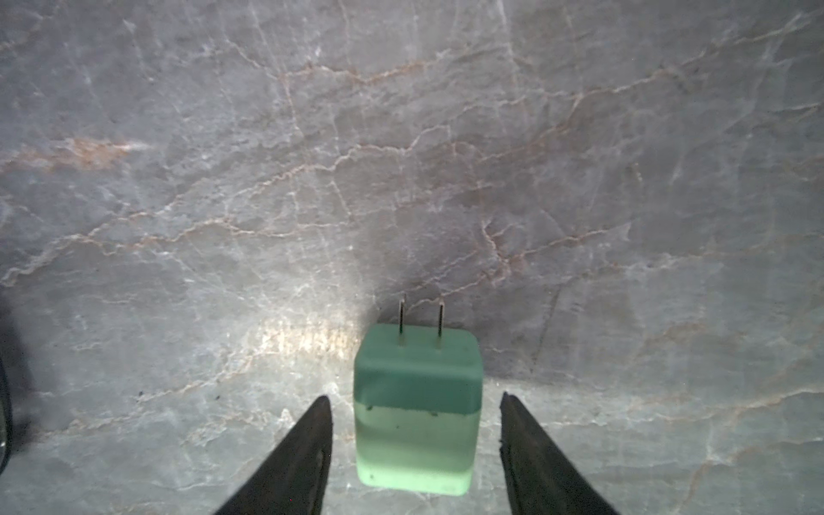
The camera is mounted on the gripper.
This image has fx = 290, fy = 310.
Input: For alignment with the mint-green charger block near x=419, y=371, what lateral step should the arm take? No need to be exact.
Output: right by 1 mm
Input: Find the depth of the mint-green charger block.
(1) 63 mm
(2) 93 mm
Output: 2
